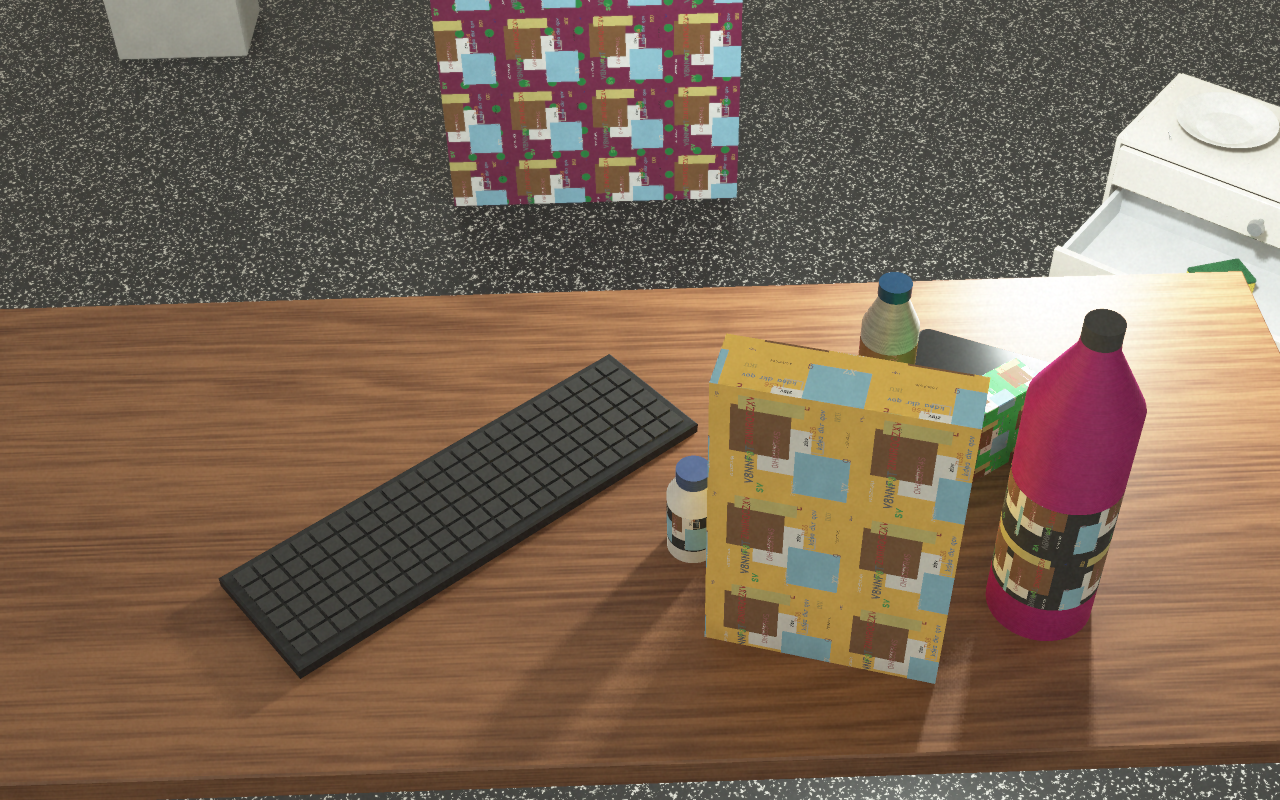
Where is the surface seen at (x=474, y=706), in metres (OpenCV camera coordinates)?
(-0.133, 0.246, 1.293)

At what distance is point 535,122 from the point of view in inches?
123.31

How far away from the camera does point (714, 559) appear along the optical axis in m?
1.267

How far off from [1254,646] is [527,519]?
0.620 metres

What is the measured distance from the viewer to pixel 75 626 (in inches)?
53.48

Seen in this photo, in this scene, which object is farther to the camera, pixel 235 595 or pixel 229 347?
pixel 229 347

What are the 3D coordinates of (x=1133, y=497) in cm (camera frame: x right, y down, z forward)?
(44.3, 8.8, 144.4)

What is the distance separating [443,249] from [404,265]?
8.7cm

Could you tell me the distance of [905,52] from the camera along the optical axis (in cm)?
366.2

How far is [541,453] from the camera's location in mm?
1473

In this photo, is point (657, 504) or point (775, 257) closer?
point (657, 504)

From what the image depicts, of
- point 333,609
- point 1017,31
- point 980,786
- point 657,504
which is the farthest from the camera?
point 1017,31

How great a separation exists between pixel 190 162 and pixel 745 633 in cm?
242.3

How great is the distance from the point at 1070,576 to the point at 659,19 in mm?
1931

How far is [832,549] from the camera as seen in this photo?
4.011ft

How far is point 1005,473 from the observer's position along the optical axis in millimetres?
1468

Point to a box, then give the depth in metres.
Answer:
[837, 503], 1.187 metres

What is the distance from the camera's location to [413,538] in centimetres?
140.1
